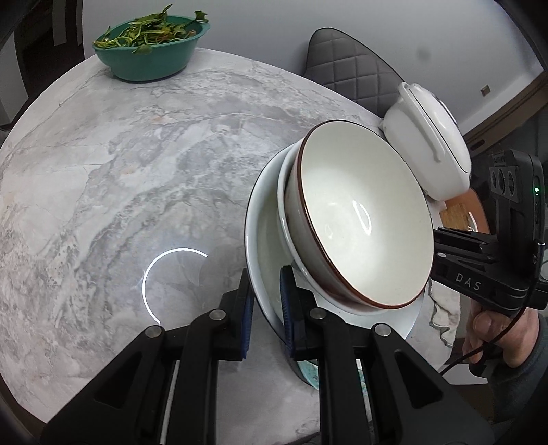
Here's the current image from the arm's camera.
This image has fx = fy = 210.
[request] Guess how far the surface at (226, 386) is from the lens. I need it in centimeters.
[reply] 20.4 centimeters.
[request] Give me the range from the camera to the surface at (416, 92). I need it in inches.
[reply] 15.2 inches.
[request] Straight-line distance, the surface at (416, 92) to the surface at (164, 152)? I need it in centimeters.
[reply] 61.3 centimeters.
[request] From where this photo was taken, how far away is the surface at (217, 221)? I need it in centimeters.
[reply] 28.1 centimeters.
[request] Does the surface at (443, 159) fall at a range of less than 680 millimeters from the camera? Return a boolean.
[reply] True
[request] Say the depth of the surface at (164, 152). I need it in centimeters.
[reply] 28.4 centimeters.
